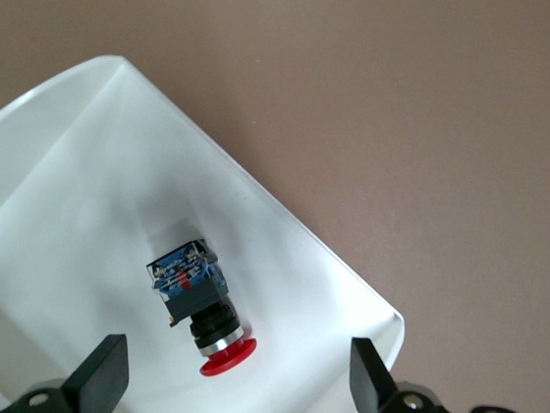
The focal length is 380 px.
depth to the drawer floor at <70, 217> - 258 mm
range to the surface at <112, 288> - 257 mm
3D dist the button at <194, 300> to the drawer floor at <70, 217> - 111 mm
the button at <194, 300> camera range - 225 mm
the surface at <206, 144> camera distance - 252 mm
